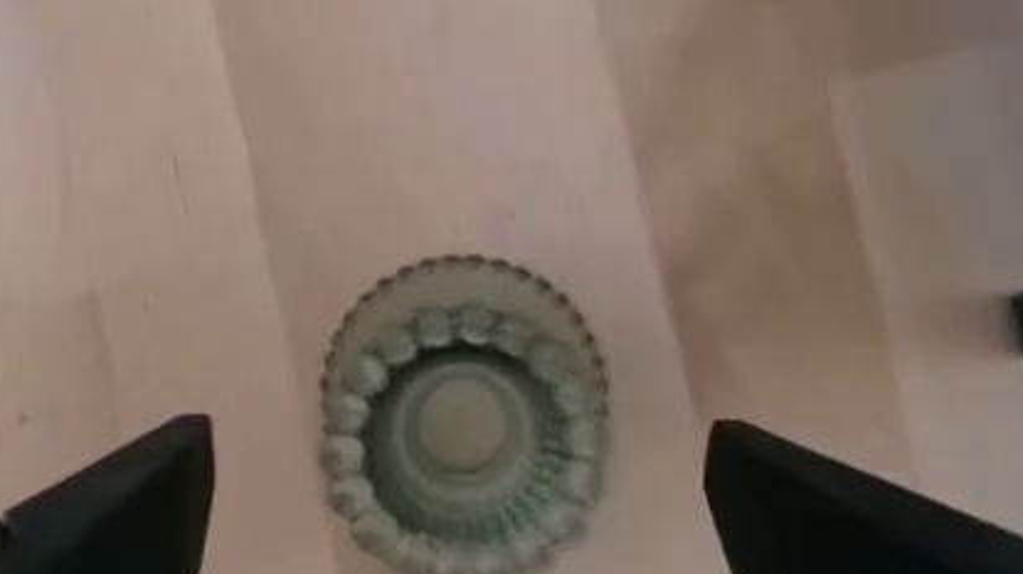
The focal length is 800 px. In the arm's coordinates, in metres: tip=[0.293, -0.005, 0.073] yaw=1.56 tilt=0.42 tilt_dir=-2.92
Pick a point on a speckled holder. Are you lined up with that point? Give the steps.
Speckled holder: at (464, 392)
Where the gripper would land: (474, 416)
Gap right in the image ≈ -0.002 m
Gap up in the image ≈ 0.006 m
Image right, in the arm's axes = (cos(yaw), sin(yaw)) = (cos(1.56), sin(1.56)) = (0.011, 1.000)
Image up, in the arm's axes = (-sin(yaw), cos(yaw)) = (-1.000, 0.011)
Move = gap right * image right + gap up * image up = -0.002 * (0.011, 1.000) + 0.006 * (-1.000, 0.011) = (-0.006, -0.002) m
Target = tip + move = (0.293, -0.005) + (-0.006, -0.002) = (0.287, -0.007) m
Distance to move = sqrt((-0.006)^2 + (-0.002)^2) = 0.006 m
Lined up (within 0.02 m)? 0.006 < 0.02, so yes
